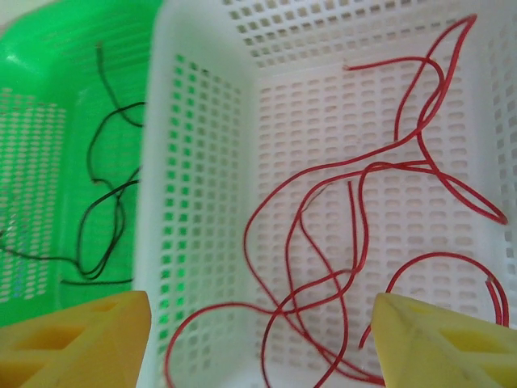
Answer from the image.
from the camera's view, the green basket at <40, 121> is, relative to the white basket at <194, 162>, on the left.
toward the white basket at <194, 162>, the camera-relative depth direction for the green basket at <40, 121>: closer
